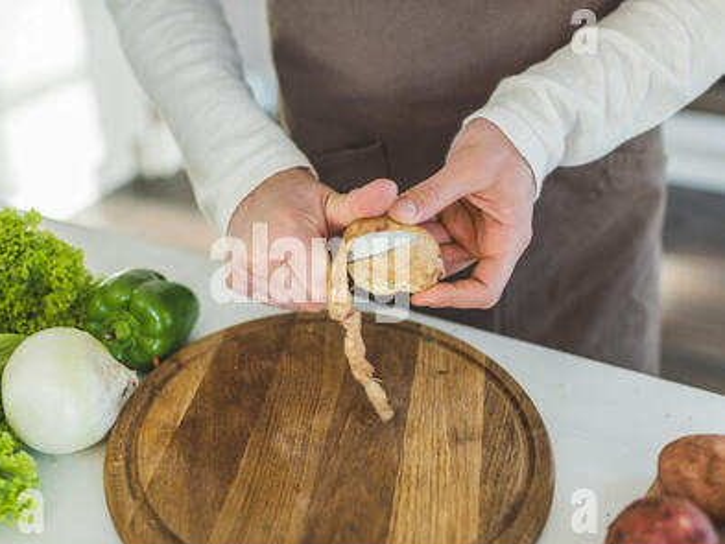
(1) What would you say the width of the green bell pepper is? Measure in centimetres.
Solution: 8.3 centimeters wide.
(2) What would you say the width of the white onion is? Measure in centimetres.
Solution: 9.1 centimeters wide.
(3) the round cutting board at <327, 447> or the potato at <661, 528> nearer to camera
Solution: The potato is the nearer one.
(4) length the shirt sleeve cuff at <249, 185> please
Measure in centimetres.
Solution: It comes to about 9.3 centimeters.
